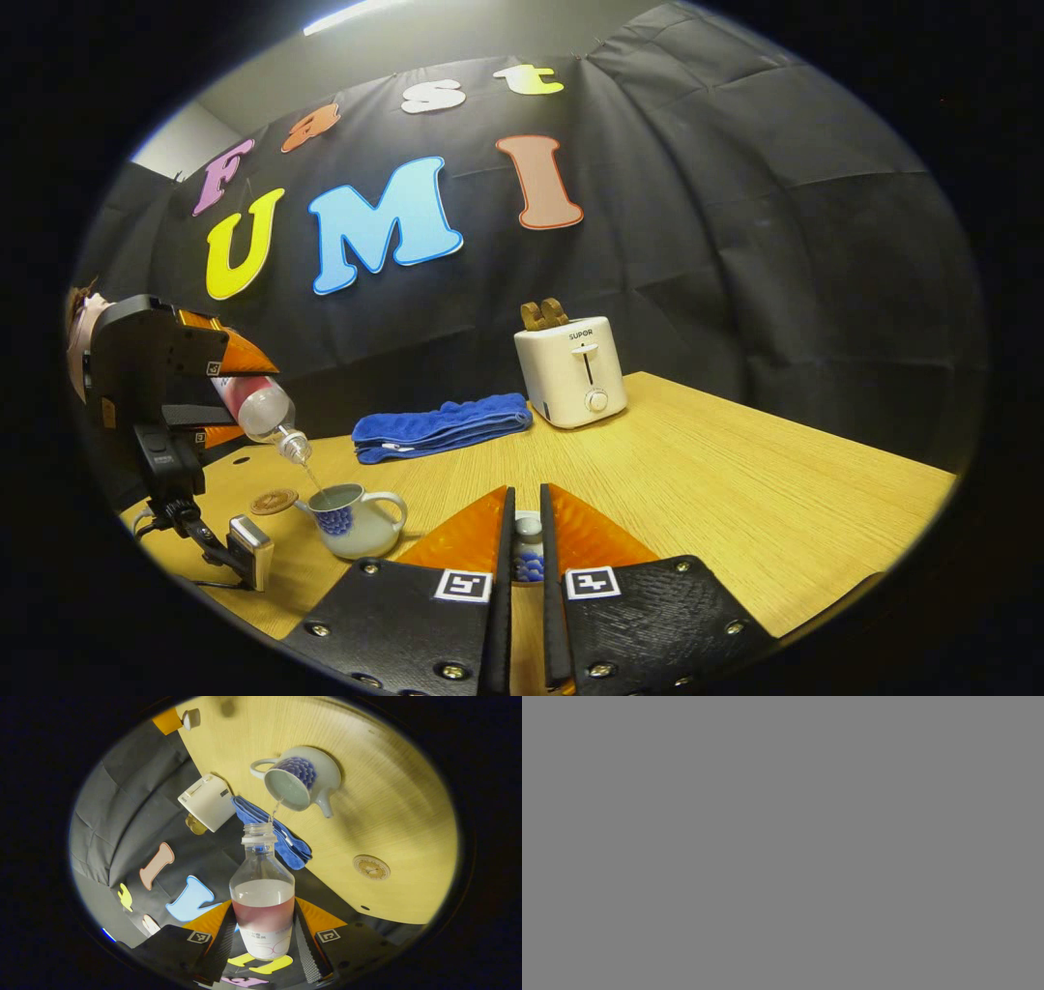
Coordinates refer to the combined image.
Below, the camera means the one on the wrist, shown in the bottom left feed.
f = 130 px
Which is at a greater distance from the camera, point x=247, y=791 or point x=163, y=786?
point x=163, y=786
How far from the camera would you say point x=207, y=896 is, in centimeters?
51.7 cm
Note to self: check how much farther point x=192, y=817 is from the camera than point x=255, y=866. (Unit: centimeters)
36.6 cm
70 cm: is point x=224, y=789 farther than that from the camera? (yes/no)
no
